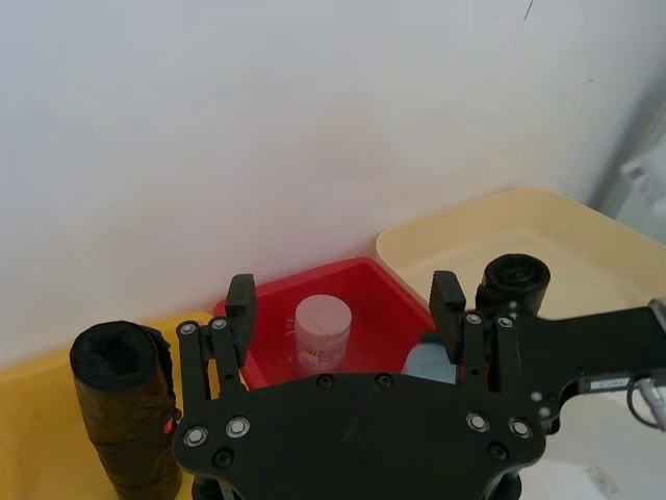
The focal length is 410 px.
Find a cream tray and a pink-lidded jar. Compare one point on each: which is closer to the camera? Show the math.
Cream tray: pixel (541, 225), depth ≈ 67.8 cm
Pink-lidded jar: pixel (319, 330), depth ≈ 35.9 cm
Compare the depths: 35.9 < 67.8
Closer to the camera: pink-lidded jar
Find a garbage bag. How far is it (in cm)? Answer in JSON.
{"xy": [126, 417], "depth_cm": 21.9}
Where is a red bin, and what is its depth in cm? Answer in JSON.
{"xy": [358, 281], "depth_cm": 47.2}
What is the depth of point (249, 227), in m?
0.372
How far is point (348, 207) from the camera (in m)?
0.447
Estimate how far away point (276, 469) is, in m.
0.094
